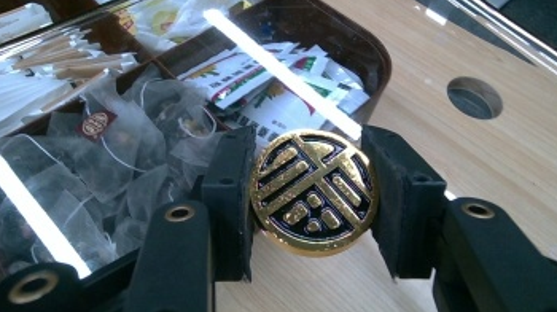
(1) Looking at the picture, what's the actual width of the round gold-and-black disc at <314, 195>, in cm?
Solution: 3.2
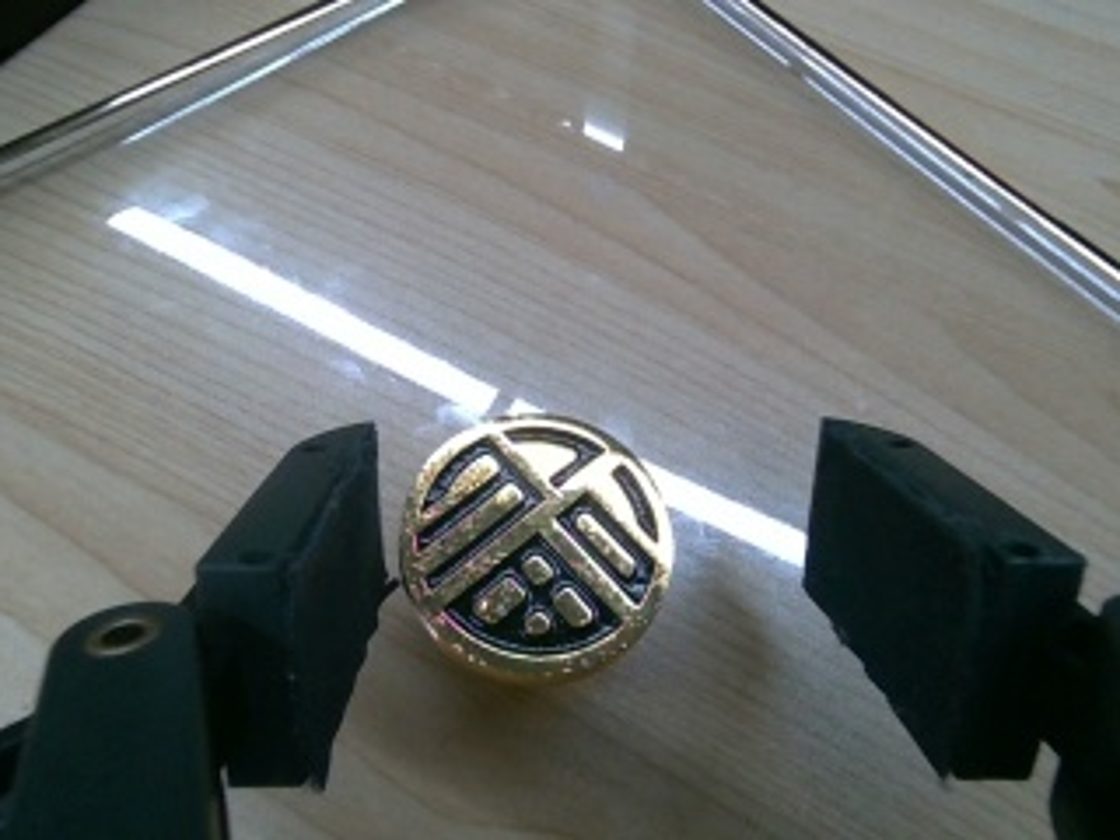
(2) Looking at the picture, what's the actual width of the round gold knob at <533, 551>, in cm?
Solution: 3.2
